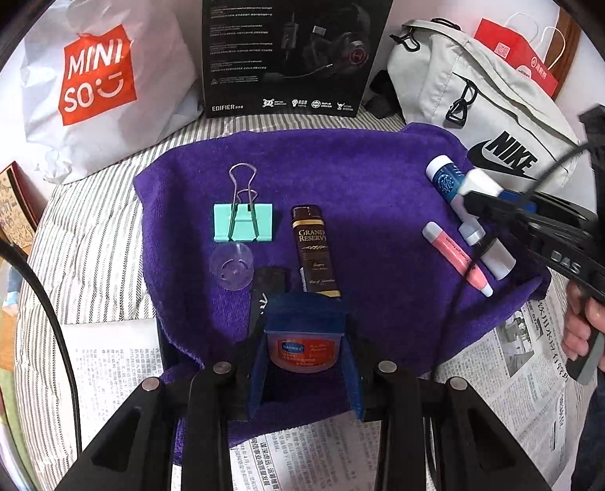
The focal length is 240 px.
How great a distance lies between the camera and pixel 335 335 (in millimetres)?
99

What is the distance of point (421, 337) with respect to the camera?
0.146 meters

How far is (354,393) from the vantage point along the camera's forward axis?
73 mm

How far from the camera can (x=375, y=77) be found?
1.098 ft

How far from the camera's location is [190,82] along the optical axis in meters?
0.213

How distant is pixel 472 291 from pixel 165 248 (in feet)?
0.785

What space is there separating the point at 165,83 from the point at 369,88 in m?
0.333

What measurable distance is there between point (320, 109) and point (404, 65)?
0.150 m

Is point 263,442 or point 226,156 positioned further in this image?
point 226,156

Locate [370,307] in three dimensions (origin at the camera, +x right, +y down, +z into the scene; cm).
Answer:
(4.6, 4.1, 15.5)

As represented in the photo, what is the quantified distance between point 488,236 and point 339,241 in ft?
0.510

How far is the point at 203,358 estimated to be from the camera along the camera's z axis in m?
0.105

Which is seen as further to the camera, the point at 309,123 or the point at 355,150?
the point at 309,123

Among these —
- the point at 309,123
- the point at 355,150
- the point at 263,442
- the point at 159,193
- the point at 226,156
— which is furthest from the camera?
the point at 309,123

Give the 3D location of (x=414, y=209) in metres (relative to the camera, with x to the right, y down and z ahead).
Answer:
(0.107, -0.036, 0.214)

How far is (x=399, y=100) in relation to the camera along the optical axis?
0.303m

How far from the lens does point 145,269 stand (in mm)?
115

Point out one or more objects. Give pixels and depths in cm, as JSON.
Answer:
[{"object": "jar", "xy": [303, 342], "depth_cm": 10.0}]
